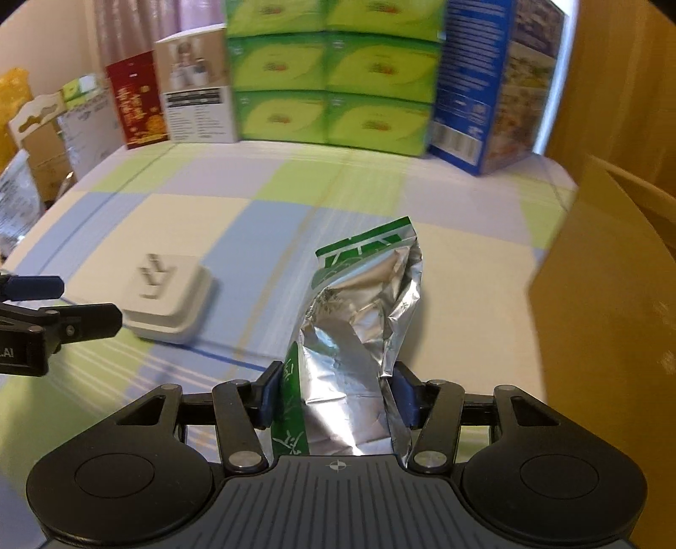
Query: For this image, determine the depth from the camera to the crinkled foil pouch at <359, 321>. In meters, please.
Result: About 0.129 m.
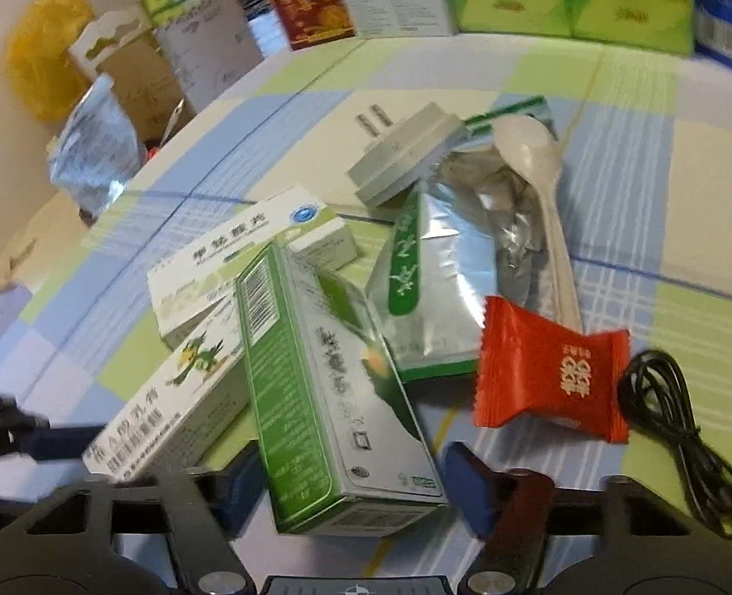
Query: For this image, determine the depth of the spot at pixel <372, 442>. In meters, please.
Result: About 0.121 m.
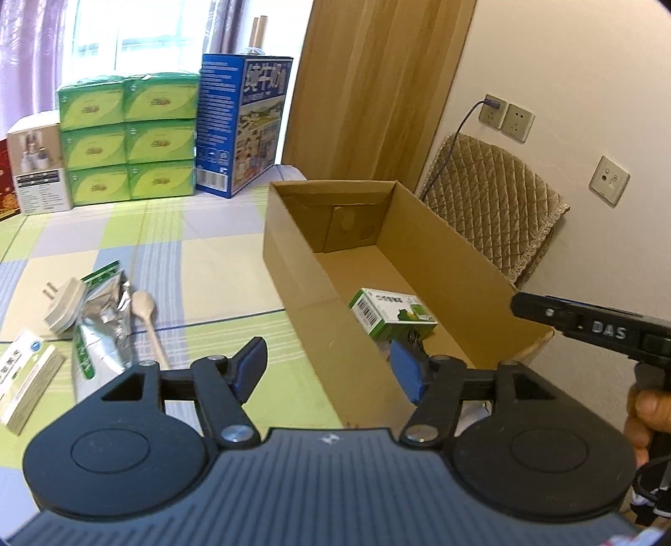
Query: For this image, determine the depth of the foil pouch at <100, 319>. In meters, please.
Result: About 0.280 m.
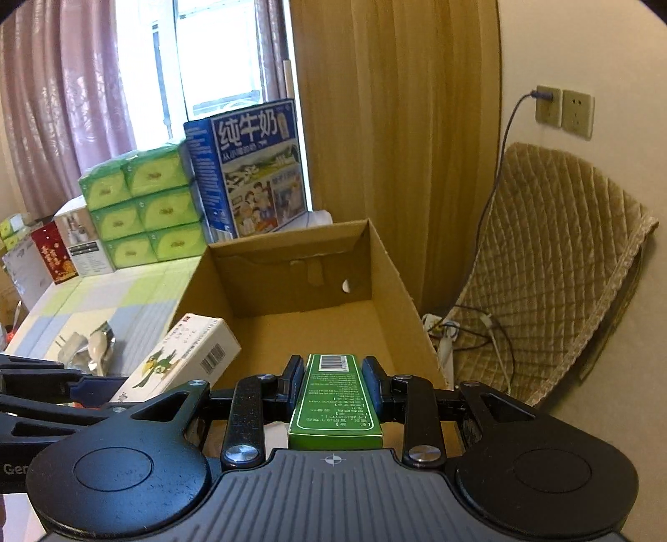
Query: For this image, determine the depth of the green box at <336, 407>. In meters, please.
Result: About 0.096 m.
